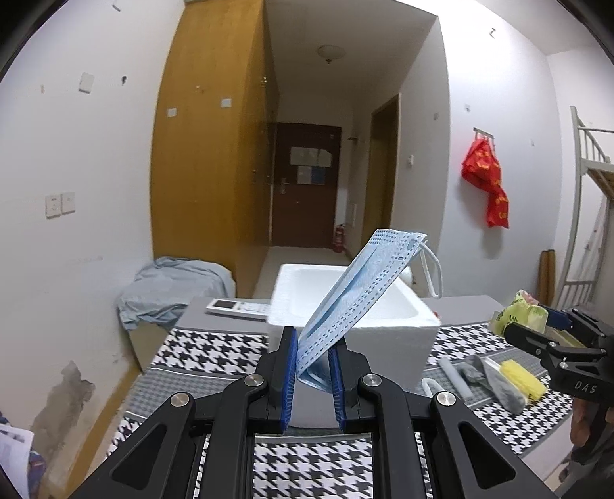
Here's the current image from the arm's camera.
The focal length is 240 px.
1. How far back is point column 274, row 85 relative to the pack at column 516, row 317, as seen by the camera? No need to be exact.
The depth gap between the pack at column 516, row 317 and the farther point column 274, row 85 is 254 cm.
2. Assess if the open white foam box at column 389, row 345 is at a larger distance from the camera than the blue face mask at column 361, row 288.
yes
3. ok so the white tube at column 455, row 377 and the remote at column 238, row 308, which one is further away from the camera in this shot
Between the remote at column 238, row 308 and the white tube at column 455, row 377, the one that lies farther from the camera is the remote.
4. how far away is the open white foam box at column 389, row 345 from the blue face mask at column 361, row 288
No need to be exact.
The real-world distance between the blue face mask at column 361, row 288 and the open white foam box at column 389, row 345 is approximately 14 cm.
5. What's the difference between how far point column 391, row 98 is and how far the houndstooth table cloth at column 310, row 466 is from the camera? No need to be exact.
The depth of point column 391, row 98 exceeds that of the houndstooth table cloth at column 310, row 466 by 189 cm.
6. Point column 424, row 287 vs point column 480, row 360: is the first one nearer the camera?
no
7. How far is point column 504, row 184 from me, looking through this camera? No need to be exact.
The camera is separated from point column 504, row 184 by 132 cm.
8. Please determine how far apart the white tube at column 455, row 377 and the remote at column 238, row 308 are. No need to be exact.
Taking depth into account, the white tube at column 455, row 377 and the remote at column 238, row 308 are 46 cm apart.
